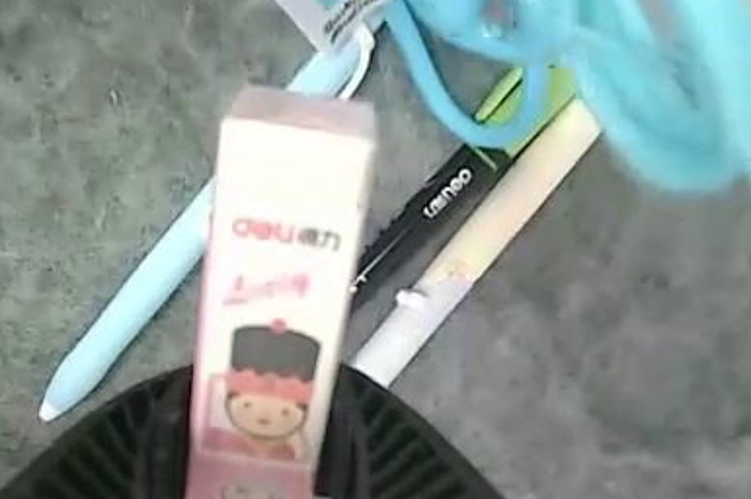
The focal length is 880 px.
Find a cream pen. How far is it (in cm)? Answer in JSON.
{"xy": [508, 229], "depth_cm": 23.8}
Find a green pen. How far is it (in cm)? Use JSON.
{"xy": [508, 131], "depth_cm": 23.0}
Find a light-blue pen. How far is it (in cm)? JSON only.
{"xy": [158, 285], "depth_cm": 23.5}
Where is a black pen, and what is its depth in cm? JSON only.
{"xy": [414, 232], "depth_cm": 24.1}
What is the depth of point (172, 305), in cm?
24.3
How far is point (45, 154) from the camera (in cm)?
23.1
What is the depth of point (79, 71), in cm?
22.6
